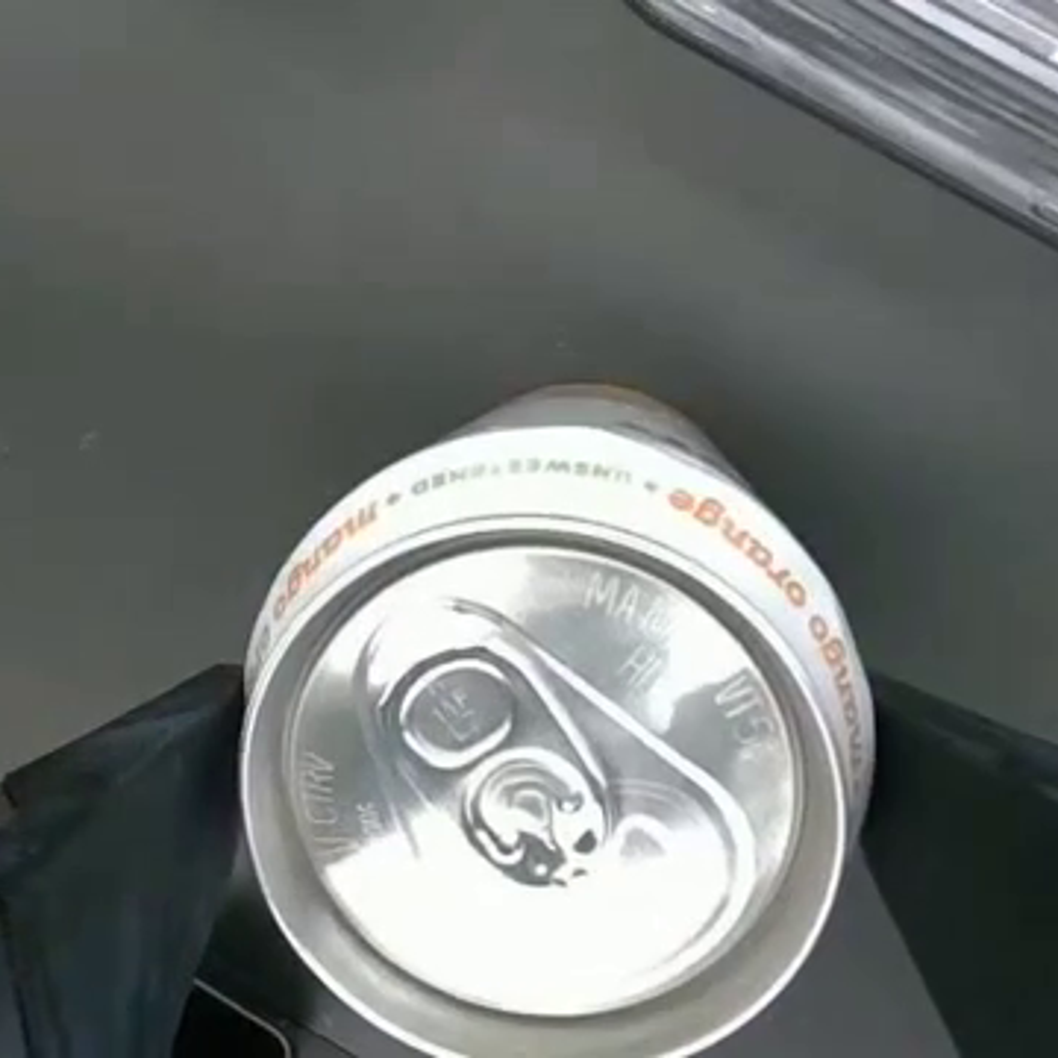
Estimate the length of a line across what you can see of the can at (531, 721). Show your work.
Physical size ≈ 6.0 cm
Edges: (248, 721), (871, 721)
Apparent size = 871 - 248 = 623 px
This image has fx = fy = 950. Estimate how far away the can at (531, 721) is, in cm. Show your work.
Distance = focal length · physical size / apparent size = 950 · 6.0 / 623 = 9.1 cm
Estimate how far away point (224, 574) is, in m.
0.215
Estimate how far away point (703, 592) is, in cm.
8.5
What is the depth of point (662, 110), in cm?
18.0
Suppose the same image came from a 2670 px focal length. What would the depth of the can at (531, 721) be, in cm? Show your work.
Distance = focal length · physical size / apparent size = 2670 · 6.0 / 623 = 25.7 cm
